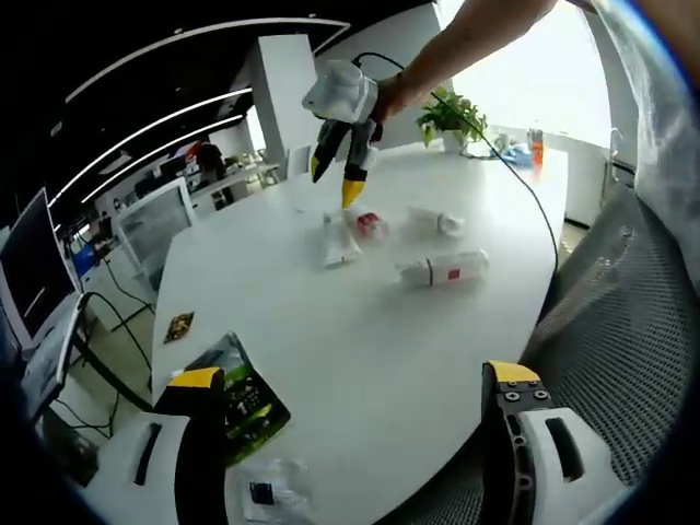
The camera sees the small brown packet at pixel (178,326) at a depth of 11.6 in.
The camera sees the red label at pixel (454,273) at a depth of 10.4 in.
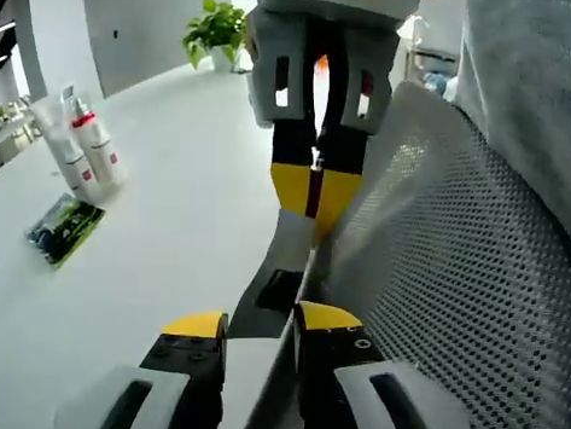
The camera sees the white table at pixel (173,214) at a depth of 11.7 in.
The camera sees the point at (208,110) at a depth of 23.2 in.
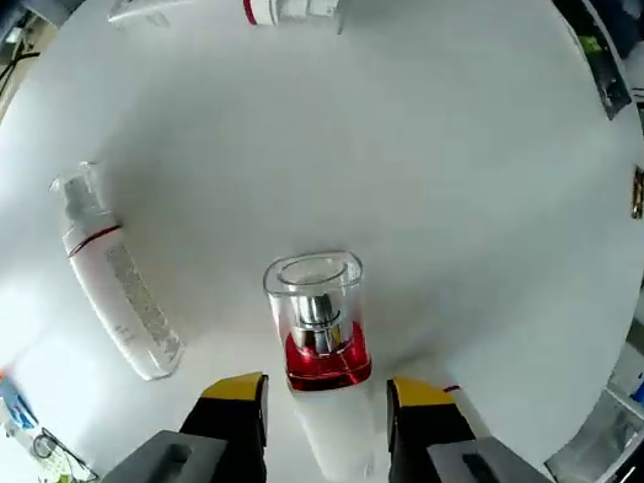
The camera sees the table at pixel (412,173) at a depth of 4.4 in.
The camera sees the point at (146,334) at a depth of 3.9 in.
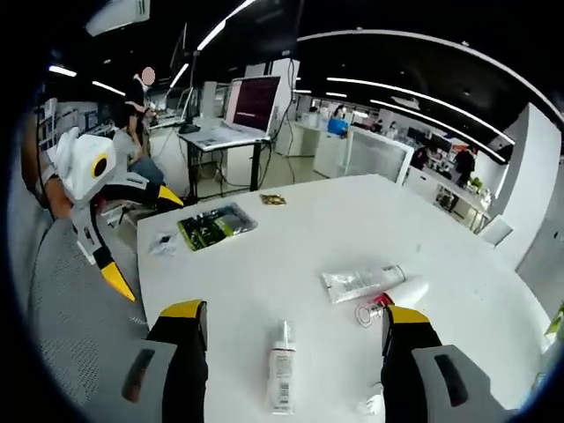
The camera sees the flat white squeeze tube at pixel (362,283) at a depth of 11.3 in.
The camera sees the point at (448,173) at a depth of 108.0 in.
